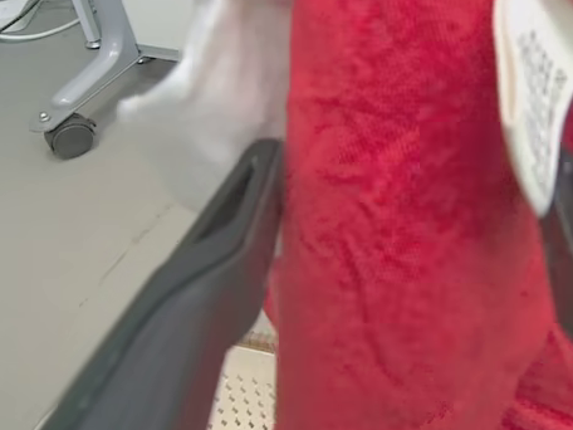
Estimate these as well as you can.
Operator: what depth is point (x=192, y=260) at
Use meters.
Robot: ~0.084 m.
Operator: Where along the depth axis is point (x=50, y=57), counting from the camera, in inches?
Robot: ~44.6 in.
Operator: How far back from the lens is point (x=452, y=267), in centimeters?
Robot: ~11.2 cm.
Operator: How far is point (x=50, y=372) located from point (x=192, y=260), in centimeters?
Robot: ~64.9 cm.
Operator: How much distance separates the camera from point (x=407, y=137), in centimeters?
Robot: ~10.2 cm.
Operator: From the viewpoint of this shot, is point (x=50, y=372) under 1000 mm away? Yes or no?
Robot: Yes.
